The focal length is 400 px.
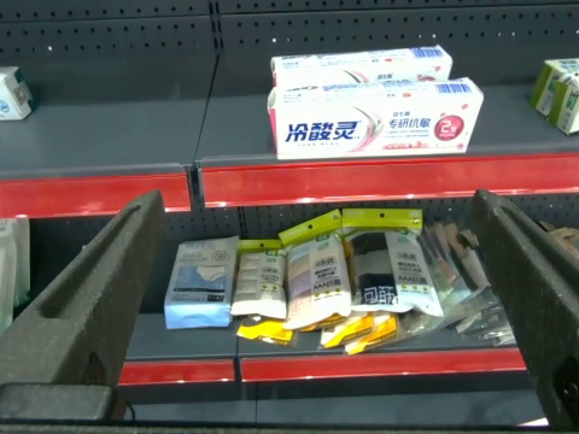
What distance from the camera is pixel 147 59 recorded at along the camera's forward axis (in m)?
0.591

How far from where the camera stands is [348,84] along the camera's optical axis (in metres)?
0.368

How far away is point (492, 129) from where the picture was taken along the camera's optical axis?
414mm

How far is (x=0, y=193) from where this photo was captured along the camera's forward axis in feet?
1.220

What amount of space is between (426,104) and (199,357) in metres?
0.560

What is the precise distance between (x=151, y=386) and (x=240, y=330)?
0.186 m

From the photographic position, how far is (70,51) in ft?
1.942

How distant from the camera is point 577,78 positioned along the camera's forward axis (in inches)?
15.51

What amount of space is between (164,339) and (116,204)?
16.23 inches

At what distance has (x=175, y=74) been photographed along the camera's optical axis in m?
0.548

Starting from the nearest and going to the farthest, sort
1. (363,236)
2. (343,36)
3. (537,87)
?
1. (537,87)
2. (343,36)
3. (363,236)

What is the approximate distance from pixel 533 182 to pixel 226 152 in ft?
1.010

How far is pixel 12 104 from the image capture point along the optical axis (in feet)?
1.471

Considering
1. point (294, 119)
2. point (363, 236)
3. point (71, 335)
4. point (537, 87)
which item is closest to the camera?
point (71, 335)

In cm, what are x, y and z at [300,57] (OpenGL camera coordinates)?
(1.2, 16.8, -41.8)

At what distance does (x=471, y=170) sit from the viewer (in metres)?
0.384

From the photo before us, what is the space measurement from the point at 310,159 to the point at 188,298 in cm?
45.3

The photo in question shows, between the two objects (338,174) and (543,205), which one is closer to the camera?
(338,174)

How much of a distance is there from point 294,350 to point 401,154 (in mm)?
447

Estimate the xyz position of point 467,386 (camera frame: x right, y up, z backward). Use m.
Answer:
(0.410, -0.392, -0.923)

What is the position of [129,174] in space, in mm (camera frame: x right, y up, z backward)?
(-151, 40, -372)

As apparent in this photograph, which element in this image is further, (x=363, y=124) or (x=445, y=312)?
(x=445, y=312)

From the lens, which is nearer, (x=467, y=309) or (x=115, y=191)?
(x=115, y=191)
